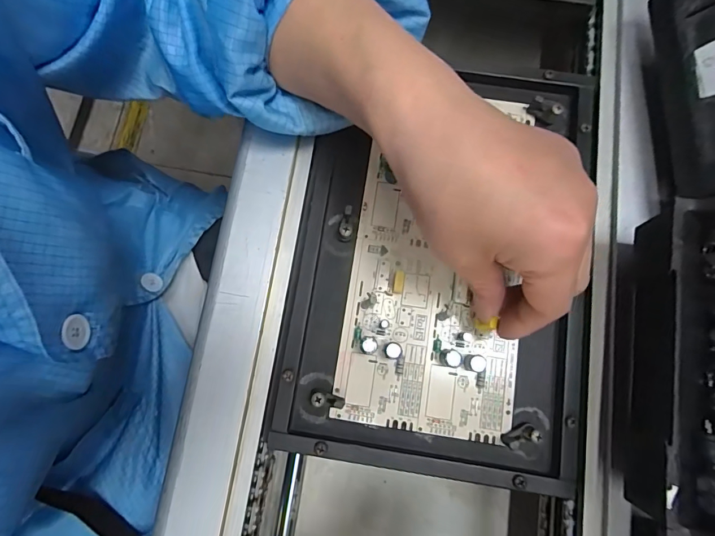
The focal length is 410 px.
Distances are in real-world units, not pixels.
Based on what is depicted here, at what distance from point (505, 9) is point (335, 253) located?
216 millimetres

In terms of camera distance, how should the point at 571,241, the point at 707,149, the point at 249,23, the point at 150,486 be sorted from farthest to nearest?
the point at 150,486 → the point at 707,149 → the point at 249,23 → the point at 571,241

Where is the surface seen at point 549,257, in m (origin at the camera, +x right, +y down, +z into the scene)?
(0.073, -0.004, 0.155)

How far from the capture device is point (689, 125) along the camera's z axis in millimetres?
226

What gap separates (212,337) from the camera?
234 millimetres

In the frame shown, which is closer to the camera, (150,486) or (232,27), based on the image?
(232,27)

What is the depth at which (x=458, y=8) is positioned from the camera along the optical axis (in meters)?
0.293

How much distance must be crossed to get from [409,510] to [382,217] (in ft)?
0.769

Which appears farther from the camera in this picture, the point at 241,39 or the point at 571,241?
the point at 241,39

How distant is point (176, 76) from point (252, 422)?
0.205 m

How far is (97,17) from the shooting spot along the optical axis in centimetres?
22.3

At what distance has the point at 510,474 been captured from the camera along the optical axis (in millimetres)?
220

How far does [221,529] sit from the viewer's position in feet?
0.707

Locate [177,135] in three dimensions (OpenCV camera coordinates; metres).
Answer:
(-0.508, -0.373, 1.147)

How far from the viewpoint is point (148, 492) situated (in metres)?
0.374

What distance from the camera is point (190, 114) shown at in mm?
1139

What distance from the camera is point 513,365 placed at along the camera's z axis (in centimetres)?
24.0

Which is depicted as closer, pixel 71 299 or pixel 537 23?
pixel 71 299

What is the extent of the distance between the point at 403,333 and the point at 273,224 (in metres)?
0.105

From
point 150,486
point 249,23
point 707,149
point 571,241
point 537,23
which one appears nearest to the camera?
point 571,241

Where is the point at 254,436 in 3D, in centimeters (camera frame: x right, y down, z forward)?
(-5.9, 9.6, 23.1)

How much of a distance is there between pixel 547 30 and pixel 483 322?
9.15 inches

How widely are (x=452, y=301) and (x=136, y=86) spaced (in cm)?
26.5
